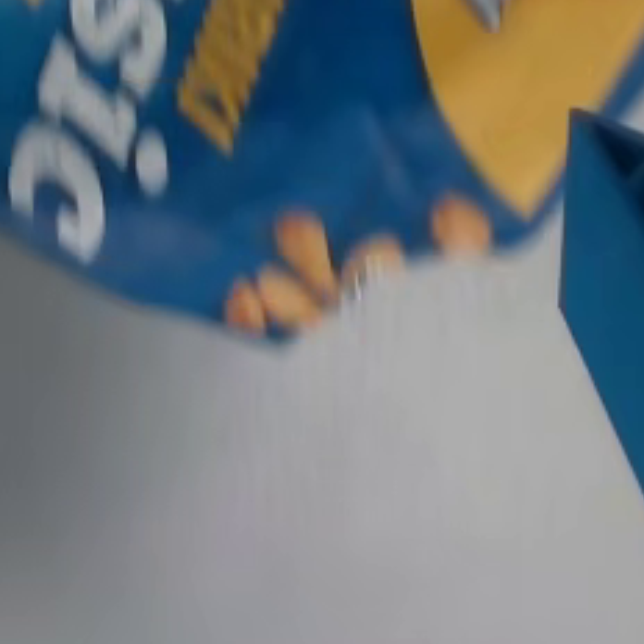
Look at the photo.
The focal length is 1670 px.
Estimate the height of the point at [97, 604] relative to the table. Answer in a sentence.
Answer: Its height is 0.0 in.
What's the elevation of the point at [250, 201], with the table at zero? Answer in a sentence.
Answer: Its height is 1.1 in.
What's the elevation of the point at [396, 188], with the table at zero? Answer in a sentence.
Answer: Its height is 1.3 in.
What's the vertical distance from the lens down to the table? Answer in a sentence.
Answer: The camera is at 11.4 in.
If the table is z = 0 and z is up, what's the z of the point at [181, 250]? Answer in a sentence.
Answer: Its height is 1.0 in.
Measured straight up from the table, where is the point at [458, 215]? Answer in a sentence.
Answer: It's 1.3 in up.
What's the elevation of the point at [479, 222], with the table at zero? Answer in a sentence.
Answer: It's 1.4 in up.
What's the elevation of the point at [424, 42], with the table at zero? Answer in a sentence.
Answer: It's 1.1 in up.
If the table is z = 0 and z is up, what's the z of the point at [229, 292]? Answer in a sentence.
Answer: Its height is 1.0 in.
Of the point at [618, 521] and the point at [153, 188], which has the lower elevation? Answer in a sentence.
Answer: It's the point at [618, 521].
